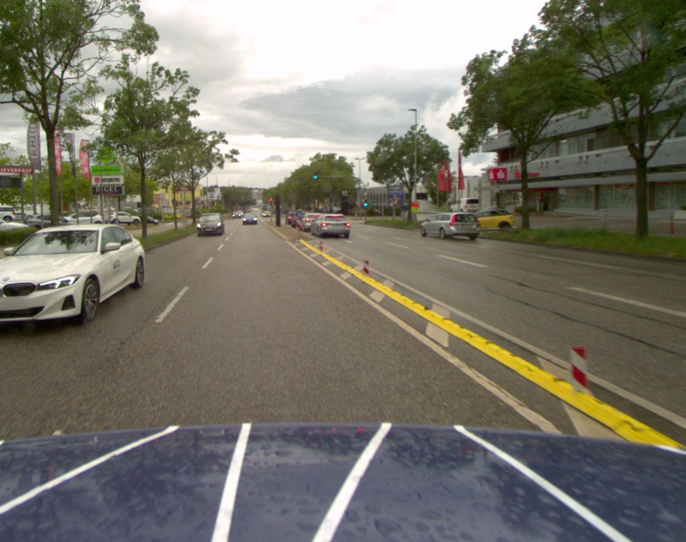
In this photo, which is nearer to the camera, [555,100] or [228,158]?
[555,100]

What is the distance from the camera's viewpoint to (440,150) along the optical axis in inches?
1539

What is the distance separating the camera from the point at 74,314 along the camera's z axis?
16.9 ft

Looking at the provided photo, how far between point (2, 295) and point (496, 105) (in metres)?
22.9

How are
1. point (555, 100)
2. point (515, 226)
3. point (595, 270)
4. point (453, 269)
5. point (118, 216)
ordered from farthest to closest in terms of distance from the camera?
1. point (118, 216)
2. point (515, 226)
3. point (555, 100)
4. point (595, 270)
5. point (453, 269)

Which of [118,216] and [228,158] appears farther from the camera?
[118,216]

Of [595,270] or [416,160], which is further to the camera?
[416,160]

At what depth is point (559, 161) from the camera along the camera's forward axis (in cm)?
4594

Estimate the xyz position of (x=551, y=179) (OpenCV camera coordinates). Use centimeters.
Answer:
(2019, -962, 4743)

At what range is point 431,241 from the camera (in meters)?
24.0

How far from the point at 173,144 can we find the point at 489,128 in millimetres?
18513

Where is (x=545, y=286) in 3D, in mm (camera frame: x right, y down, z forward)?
(4196, 245, 10504)

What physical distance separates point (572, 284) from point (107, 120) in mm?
18224

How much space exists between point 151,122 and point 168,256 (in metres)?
7.40

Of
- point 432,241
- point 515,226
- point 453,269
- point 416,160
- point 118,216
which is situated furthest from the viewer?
point 118,216

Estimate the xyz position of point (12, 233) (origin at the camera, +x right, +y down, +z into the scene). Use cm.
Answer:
(-1575, -158, 1668)

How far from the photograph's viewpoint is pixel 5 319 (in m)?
4.62

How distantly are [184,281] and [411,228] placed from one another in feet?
96.6

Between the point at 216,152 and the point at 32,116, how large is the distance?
32129mm

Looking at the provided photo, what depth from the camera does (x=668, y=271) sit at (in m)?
14.1

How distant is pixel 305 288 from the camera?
9.01 metres

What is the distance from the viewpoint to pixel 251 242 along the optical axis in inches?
860

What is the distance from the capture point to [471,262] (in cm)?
1447
